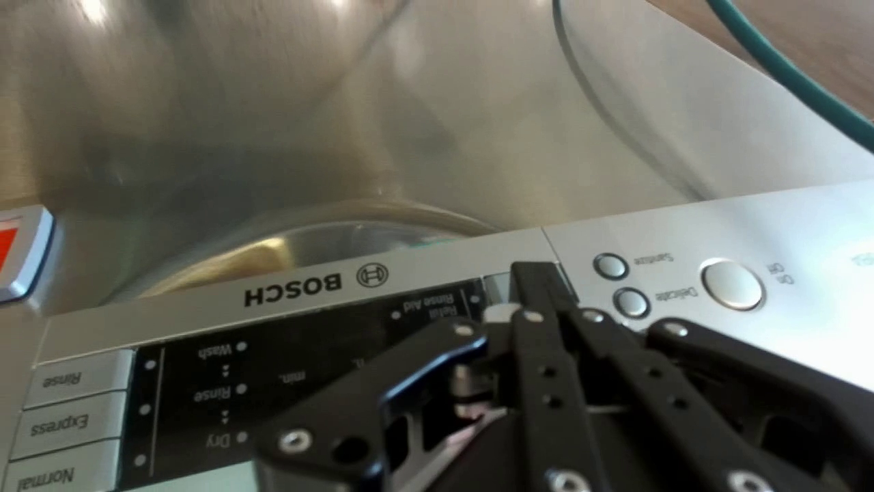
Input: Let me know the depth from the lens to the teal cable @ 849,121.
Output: approx. 19.7 centimetres
